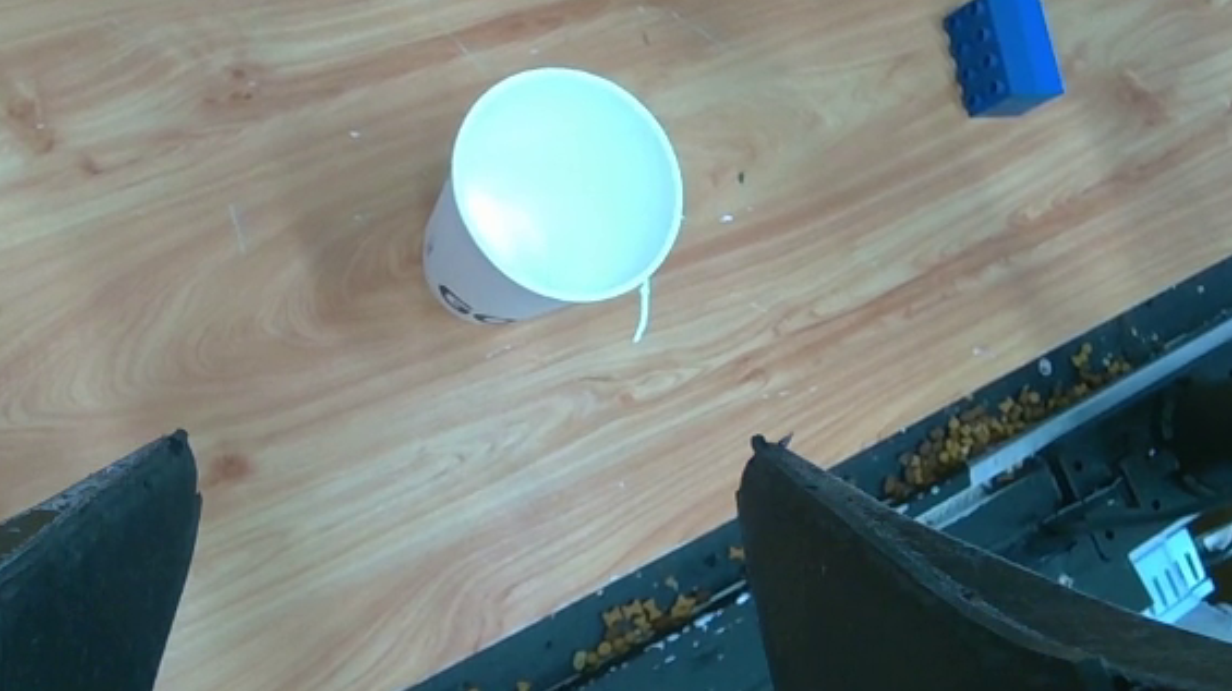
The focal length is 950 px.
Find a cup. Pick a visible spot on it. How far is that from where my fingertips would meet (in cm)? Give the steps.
Where the fingertips would meet: pixel (468, 457), depth ≈ 14.9 cm
Cup: pixel (559, 212), depth ≈ 33.9 cm
Forward = object depth − fingertip depth = 33.9 − 14.9 = 19.0 cm
Right of the fingertips ≈ 3.1 cm
Down from the fingertips ≈ -6.6 cm
Straight-line distance = √(forward² + right² + down²) = √(19.0² + 3.1² + (-6.6)²) = 20.4 cm
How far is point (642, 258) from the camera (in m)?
0.34
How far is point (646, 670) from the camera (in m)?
0.43
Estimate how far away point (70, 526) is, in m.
0.10
